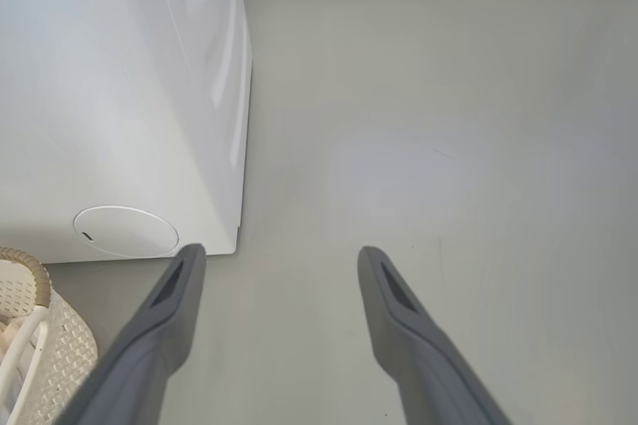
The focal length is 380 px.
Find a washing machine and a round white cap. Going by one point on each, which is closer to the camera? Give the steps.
Washing machine: pixel (26, 106), depth ≈ 26.9 cm
Round white cap: pixel (125, 231), depth ≈ 41.3 cm
Depths: 26.9 < 41.3
Answer: washing machine
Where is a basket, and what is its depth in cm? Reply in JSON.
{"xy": [64, 351], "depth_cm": 33.3}
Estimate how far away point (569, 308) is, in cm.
37.4
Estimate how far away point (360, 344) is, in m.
0.39
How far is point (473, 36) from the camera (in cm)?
65.2
